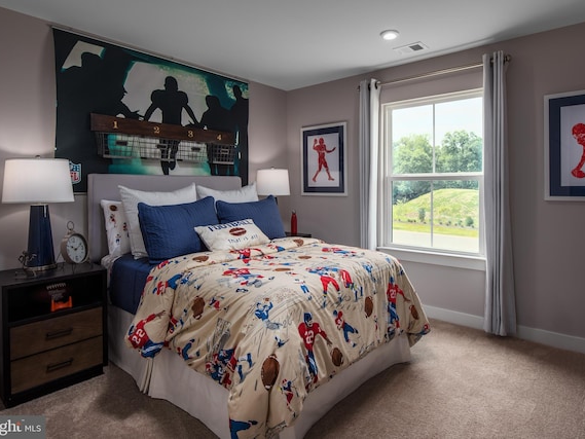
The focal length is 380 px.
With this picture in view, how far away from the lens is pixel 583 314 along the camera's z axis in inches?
109

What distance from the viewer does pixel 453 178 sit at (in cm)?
344

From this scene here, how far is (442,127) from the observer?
3.51 meters

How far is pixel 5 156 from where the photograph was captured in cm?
260

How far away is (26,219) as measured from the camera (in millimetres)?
2685

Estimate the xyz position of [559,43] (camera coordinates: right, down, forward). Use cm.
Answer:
(200, -132, 279)

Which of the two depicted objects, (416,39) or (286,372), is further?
(416,39)

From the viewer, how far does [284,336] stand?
1636 millimetres

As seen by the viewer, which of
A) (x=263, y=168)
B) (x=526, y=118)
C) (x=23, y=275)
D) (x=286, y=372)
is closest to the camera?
(x=286, y=372)

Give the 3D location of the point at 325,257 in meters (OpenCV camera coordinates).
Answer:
(0.22, 0.25, 2.51)

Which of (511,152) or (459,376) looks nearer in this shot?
(459,376)

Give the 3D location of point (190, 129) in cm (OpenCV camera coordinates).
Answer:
(-96, -85, 361)

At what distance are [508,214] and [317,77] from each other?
7.74 feet

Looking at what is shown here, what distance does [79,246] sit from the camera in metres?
2.70

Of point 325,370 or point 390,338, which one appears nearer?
point 325,370

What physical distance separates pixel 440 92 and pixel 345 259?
2.00 metres

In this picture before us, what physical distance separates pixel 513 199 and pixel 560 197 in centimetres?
32

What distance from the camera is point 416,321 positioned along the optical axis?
2592 millimetres

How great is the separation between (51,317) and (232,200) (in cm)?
161

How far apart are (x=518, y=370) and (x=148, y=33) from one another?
362cm

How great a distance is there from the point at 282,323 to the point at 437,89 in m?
2.78

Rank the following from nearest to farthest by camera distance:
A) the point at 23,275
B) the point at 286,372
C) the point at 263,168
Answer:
the point at 286,372
the point at 23,275
the point at 263,168

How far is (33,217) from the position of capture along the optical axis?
2462 millimetres
